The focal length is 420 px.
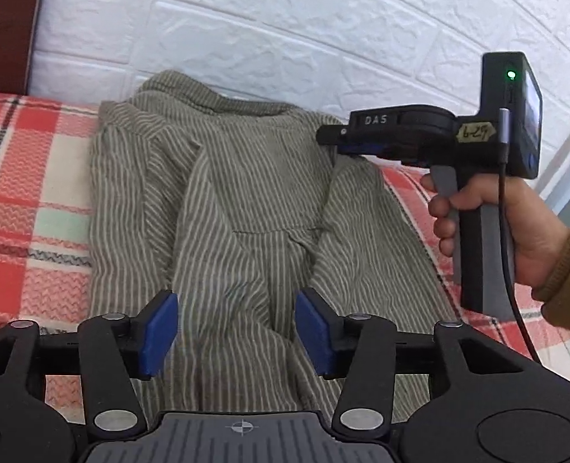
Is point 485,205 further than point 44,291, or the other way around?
point 485,205

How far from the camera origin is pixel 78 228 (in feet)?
0.773

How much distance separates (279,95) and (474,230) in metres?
0.241

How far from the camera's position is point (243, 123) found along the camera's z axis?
1.182 feet

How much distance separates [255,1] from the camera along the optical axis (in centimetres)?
33.7

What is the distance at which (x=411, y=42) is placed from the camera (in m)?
0.410

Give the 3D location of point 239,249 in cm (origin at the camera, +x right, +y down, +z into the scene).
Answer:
(-2.6, 1.1, 24.4)

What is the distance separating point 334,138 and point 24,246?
250 mm

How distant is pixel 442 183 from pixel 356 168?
9.7cm

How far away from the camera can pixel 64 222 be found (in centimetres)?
23.3

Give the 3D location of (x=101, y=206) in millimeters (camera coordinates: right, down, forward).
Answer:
(-107, -14, 230)

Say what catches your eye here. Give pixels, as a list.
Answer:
- striped garment (239, 211)

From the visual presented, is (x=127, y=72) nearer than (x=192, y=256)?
No

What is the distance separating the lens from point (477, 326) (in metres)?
0.328

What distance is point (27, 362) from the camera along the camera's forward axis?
0.235ft

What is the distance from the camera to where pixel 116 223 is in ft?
0.749

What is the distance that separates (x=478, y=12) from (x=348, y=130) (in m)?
0.262

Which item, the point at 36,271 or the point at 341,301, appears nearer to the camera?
the point at 36,271
